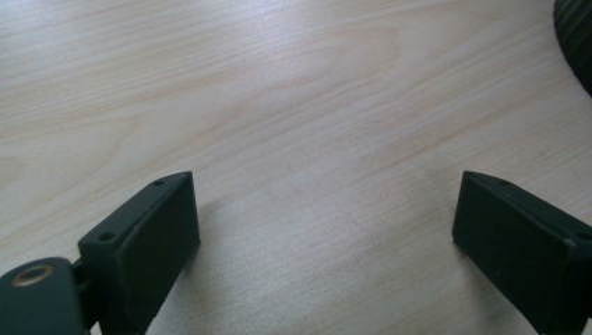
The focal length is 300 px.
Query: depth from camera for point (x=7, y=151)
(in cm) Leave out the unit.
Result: 11.8
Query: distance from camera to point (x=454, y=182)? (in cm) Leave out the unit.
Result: 11.2
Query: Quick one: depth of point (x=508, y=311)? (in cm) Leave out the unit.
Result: 9.1
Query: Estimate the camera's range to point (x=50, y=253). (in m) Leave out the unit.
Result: 0.100
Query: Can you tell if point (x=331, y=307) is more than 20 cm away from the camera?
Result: no
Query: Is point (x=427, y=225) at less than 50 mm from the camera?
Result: no
